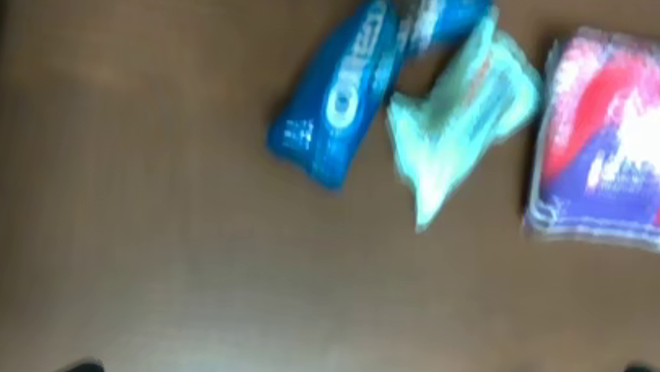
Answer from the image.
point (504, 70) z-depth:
34 centimetres.
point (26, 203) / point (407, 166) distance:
24 centimetres.
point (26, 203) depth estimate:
34 centimetres.
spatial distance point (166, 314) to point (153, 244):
5 centimetres.
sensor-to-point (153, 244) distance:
35 centimetres.
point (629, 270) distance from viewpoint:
38 centimetres.
